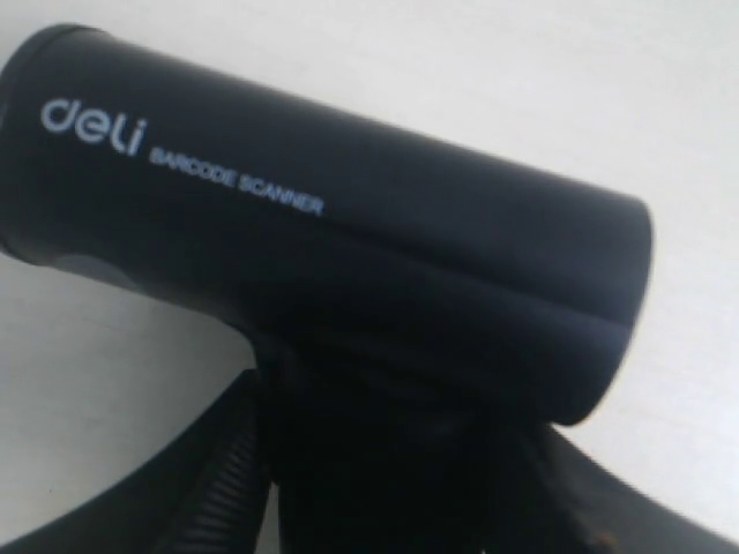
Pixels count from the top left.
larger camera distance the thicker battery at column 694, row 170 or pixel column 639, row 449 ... not in view
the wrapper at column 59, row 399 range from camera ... not in view
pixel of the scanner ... column 346, row 254
